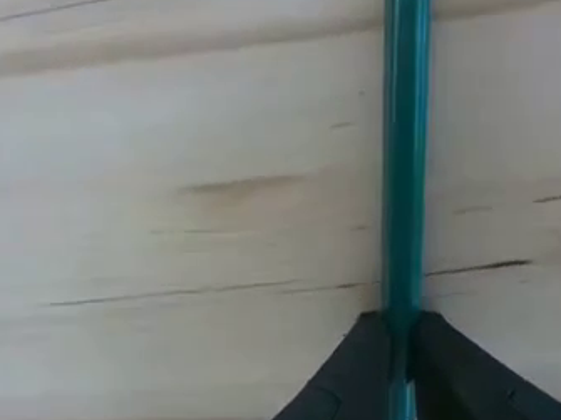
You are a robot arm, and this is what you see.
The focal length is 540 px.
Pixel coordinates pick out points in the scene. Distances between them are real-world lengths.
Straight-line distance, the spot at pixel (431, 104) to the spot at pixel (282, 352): 56 millimetres.
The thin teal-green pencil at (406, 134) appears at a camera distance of 92 millimetres.
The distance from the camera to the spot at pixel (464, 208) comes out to 94 millimetres.
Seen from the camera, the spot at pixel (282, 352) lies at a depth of 109 millimetres.
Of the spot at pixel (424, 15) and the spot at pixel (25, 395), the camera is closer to the spot at pixel (424, 15).
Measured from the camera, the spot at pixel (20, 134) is 108 millimetres away.
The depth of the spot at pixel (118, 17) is 98 millimetres.
